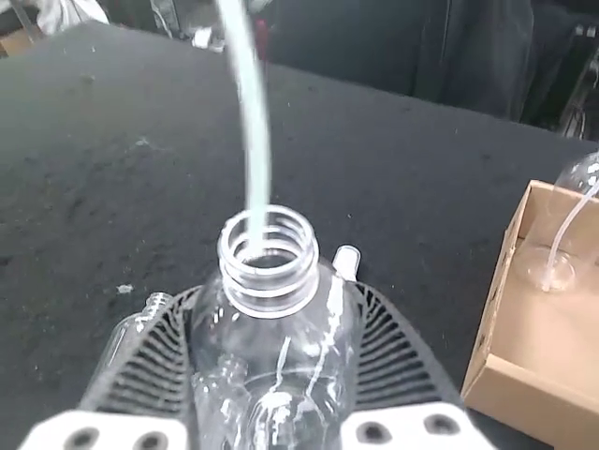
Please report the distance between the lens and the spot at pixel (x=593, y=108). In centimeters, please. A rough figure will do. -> Around 148 cm.
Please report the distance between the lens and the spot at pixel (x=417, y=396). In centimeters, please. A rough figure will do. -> Around 9 cm.
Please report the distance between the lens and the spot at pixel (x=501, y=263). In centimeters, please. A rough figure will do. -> Around 27 cm.
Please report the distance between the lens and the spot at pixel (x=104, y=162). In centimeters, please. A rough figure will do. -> Around 38 cm.
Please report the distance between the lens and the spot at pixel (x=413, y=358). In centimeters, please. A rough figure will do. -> Around 9 cm.
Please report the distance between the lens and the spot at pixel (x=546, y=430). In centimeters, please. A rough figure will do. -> Around 22 cm.
